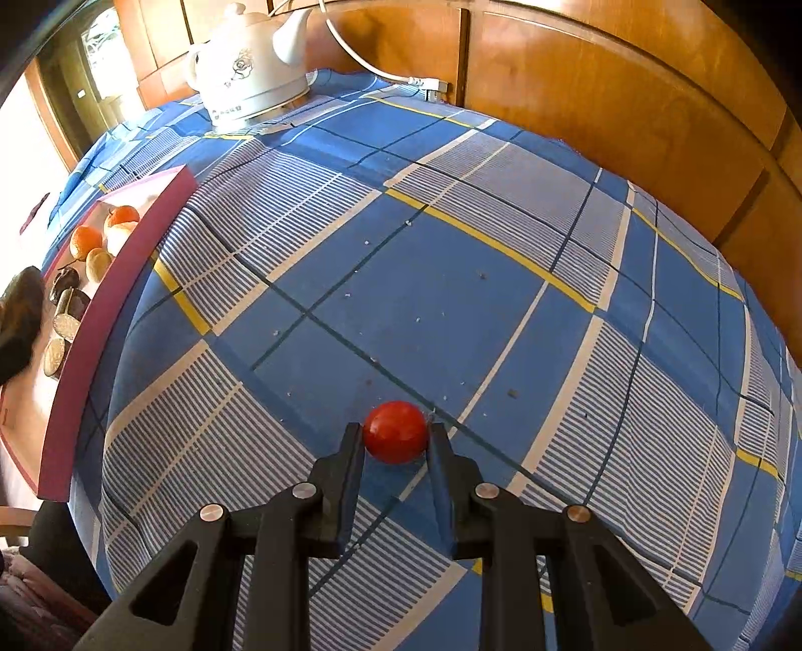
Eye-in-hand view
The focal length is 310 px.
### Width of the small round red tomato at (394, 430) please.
~2.5 centimetres

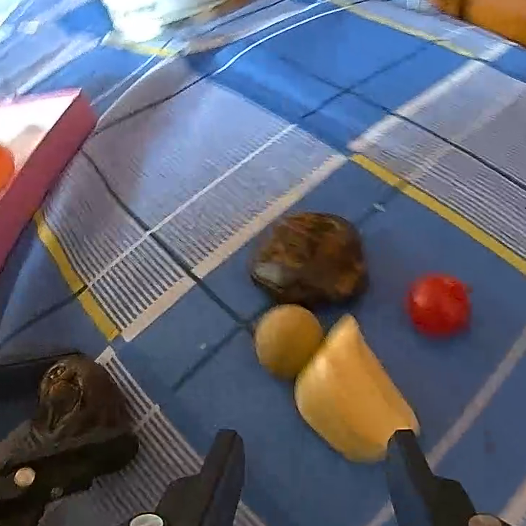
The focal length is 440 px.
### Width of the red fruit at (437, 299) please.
~2.6 centimetres

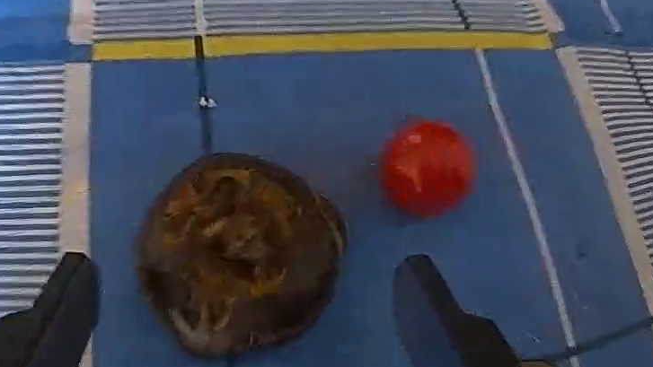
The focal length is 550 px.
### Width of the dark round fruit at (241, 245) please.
~4.5 centimetres

